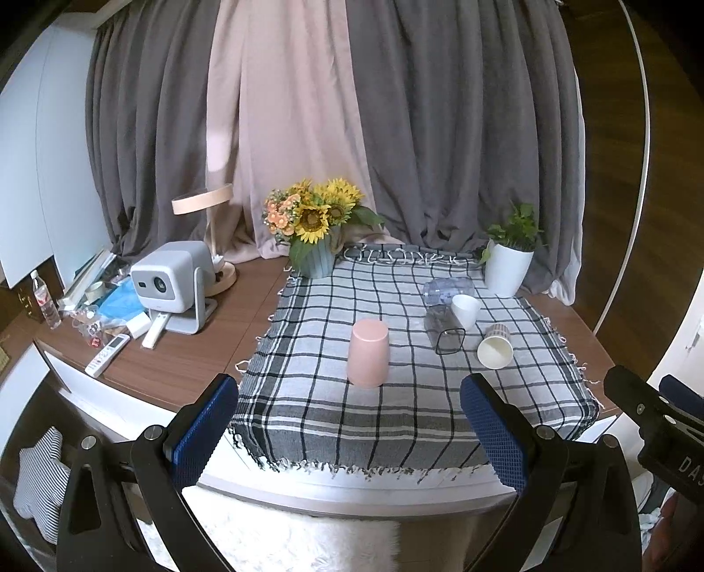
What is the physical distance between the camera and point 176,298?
483 mm

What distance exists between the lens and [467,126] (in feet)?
1.90

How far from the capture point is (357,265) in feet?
2.79

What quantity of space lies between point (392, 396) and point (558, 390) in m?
0.35

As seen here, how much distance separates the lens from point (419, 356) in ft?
1.68

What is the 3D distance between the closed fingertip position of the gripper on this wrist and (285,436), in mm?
336

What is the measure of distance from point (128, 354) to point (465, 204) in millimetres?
991

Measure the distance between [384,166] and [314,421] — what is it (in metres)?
0.69

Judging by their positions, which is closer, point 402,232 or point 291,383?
point 291,383

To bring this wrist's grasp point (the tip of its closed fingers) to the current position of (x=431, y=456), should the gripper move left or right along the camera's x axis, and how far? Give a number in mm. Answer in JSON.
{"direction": "right", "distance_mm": 146}

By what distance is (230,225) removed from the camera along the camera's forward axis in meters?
0.86

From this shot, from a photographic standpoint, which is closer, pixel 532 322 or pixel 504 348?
pixel 504 348

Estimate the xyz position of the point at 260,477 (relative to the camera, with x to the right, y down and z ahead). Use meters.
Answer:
(-0.206, 0.415, 0.505)

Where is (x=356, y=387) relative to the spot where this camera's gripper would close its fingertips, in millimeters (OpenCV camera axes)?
(13, 119, 321)

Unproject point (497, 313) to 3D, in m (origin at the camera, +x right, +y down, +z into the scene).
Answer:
(0.389, 0.039, 0.631)

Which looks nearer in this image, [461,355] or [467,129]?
[461,355]

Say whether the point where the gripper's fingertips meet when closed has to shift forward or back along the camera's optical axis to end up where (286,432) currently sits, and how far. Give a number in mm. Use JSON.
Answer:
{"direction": "forward", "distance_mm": 252}

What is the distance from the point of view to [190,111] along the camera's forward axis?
59.3 centimetres

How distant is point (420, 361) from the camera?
500mm

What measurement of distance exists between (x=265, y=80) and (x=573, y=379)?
3.561 feet

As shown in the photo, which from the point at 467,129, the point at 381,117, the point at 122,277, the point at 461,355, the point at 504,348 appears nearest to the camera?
the point at 504,348

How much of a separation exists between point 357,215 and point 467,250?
397 mm

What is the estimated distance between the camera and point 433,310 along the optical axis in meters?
0.55

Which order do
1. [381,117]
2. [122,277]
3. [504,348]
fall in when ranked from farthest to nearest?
1. [122,277]
2. [381,117]
3. [504,348]

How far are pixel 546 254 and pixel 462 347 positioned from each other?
1.462 ft

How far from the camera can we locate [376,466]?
43.3 cm

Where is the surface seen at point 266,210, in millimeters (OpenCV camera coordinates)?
(-199, -213, 608)
